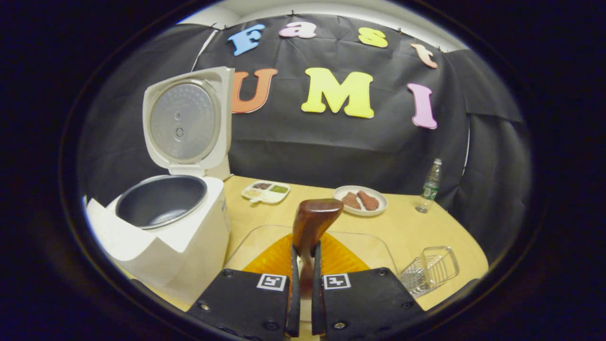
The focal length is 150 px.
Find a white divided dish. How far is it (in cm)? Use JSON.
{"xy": [265, 192], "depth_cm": 55.5}
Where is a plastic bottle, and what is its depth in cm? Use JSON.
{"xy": [431, 184], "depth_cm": 40.1}
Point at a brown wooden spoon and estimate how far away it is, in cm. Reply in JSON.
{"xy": [315, 219], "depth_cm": 8.9}
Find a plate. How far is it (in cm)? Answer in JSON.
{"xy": [377, 208], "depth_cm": 47.9}
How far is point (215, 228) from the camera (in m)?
0.187
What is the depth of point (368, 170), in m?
0.709
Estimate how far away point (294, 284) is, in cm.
6.4
